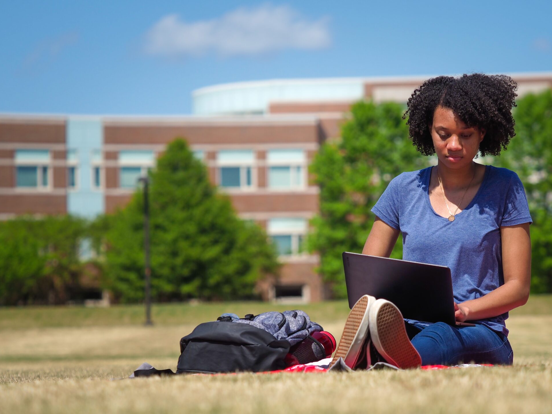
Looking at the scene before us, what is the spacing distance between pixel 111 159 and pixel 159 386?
4120cm

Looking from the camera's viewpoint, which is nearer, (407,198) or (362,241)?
(407,198)

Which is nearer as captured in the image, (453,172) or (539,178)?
(453,172)

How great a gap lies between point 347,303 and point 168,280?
10.3 m

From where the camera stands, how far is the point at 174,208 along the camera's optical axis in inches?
1407

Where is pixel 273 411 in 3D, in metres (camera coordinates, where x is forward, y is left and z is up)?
(2.53, 0.01, -0.72)

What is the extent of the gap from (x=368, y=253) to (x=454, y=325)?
0.76m

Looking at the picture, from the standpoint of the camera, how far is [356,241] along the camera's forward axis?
35.9 m

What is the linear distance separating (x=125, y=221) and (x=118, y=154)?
7.99 meters

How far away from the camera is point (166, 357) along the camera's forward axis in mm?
15328

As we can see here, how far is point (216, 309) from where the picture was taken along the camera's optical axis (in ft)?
94.8

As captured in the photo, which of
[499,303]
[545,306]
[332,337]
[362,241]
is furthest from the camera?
[362,241]

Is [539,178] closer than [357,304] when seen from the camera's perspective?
No

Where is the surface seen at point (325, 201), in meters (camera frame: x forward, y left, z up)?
(37.61, -2.60, 0.26)

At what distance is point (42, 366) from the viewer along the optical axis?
12823 millimetres

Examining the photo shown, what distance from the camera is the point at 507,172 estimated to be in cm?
420

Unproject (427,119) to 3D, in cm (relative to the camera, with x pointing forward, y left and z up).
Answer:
(439, -93, 54)

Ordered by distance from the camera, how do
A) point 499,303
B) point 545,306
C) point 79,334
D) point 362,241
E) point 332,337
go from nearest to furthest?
point 499,303 < point 332,337 < point 79,334 < point 545,306 < point 362,241

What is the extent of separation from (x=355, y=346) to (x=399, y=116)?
35339 millimetres

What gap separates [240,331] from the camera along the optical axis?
389 centimetres

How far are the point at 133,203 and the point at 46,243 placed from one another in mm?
6143

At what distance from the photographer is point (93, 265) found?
4046 centimetres

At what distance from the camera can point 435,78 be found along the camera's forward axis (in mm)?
4478
